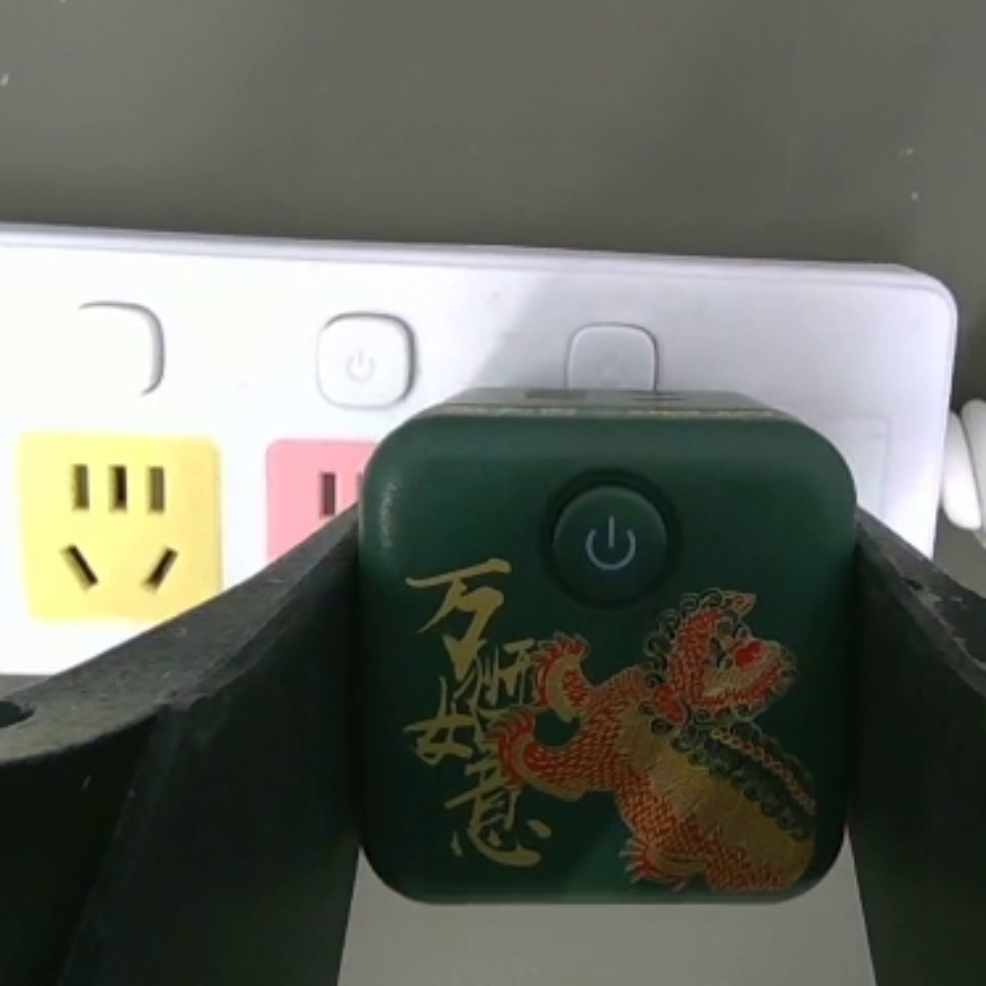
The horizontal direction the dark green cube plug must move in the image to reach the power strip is left.
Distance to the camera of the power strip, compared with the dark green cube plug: farther.
